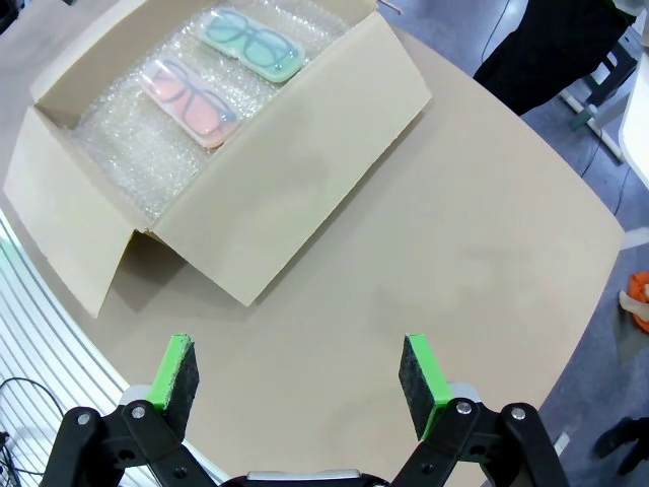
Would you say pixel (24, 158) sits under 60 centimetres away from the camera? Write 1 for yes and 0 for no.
1
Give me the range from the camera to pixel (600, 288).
41.6 centimetres.
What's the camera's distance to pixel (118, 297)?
38.3 centimetres.
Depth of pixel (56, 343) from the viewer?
36.7 centimetres.
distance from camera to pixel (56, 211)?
31.3 centimetres.
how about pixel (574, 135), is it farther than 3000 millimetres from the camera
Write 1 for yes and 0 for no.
0
